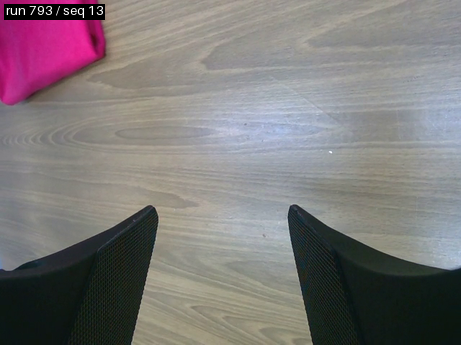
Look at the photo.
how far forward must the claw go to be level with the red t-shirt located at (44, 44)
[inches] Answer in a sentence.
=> The gripper's remaining advance to be level with the red t-shirt located at (44, 44) is 12.0 inches.
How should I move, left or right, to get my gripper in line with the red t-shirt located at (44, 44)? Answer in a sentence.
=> The red t-shirt located at (44, 44) is positioned to the gripper's left.
